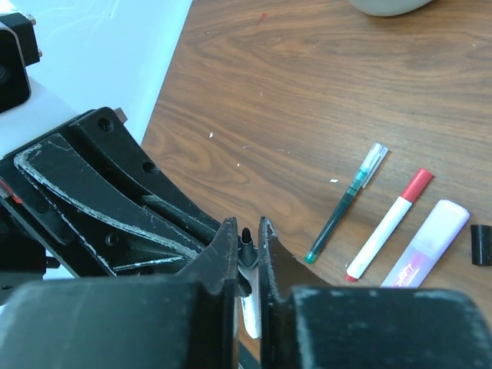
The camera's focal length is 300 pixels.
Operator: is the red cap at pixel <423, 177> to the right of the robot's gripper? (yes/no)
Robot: yes
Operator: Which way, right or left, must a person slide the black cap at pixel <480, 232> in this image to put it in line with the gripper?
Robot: left
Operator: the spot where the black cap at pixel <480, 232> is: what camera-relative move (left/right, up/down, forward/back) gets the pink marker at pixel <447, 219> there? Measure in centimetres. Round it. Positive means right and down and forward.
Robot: 2, 1, -1
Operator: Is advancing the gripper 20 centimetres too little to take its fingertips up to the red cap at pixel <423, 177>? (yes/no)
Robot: no
